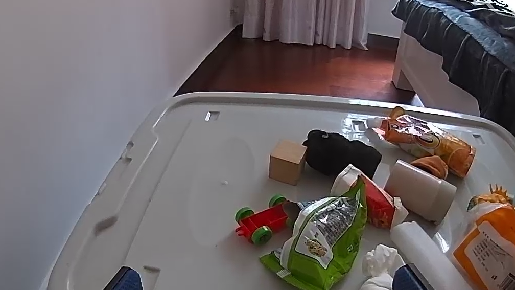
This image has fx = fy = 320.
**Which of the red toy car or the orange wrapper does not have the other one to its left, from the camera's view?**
The red toy car

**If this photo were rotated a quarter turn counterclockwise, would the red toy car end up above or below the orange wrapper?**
Below

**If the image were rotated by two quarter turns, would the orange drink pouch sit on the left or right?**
Left

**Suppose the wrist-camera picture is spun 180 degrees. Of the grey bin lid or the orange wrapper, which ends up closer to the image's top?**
The orange wrapper

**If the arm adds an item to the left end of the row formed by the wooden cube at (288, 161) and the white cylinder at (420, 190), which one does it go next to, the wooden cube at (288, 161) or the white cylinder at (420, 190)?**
The wooden cube

